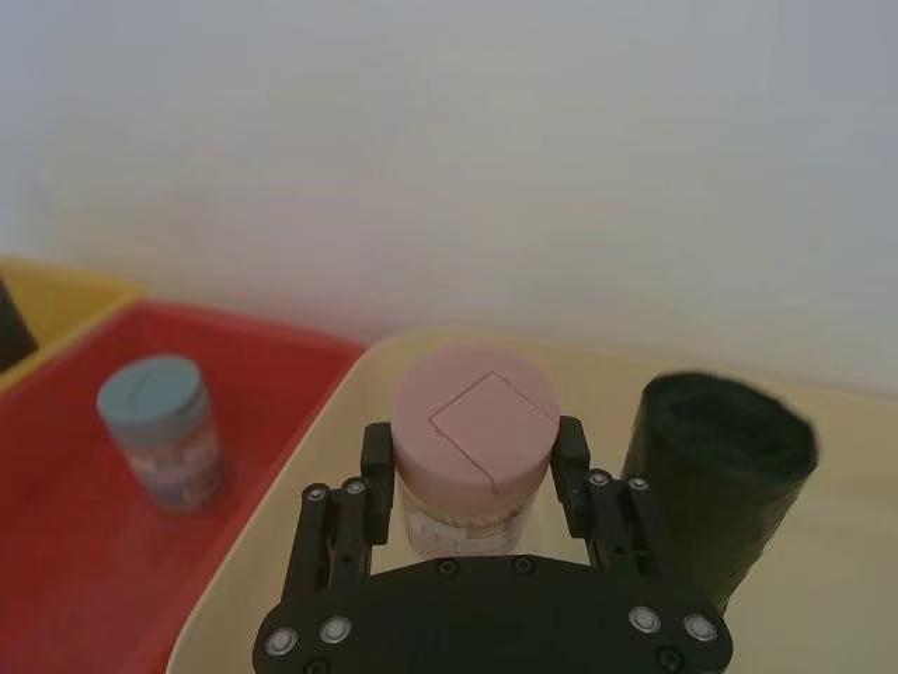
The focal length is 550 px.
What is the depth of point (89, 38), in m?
0.316
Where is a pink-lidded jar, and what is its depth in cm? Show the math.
Location: (474, 410)
Opposite edges: (395, 453), (551, 446)
Apparent span = √((551 − 395)² + (453 − 446)²) = 156 px
Physical span ≈ 4.2 cm
Depth = focal length × physical span / apparent span = 550 × 4.2 / 156 = 14.8 cm
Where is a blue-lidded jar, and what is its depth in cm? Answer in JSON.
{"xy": [155, 406], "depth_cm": 26.9}
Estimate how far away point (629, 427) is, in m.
0.326
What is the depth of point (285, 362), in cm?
34.9
